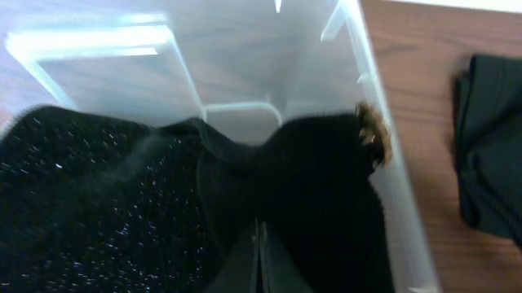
left or right from the gripper to the plain black garment near column 488, row 117: right
remaining fingertip advance to the plain black garment near column 488, row 117 (cm): 17.0
